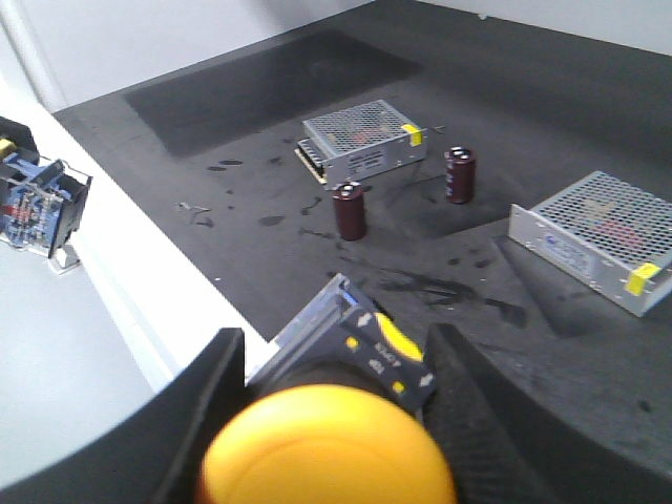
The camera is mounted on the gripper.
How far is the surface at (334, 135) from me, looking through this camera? Roughly 600 mm
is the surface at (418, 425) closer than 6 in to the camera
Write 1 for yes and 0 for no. 1
